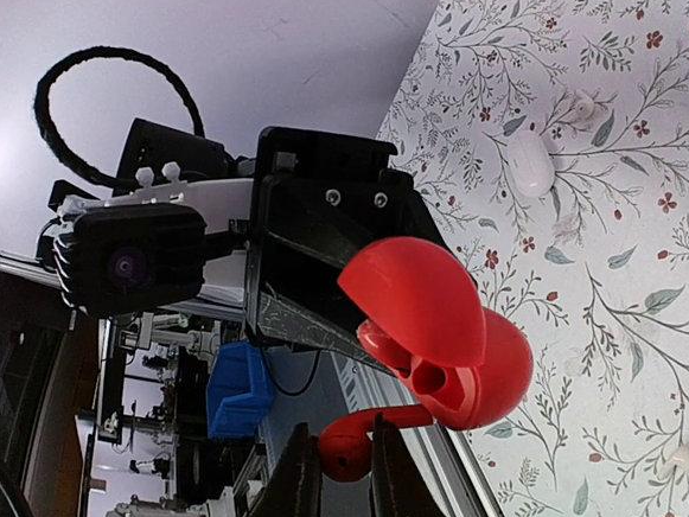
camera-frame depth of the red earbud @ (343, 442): 84 millimeters.
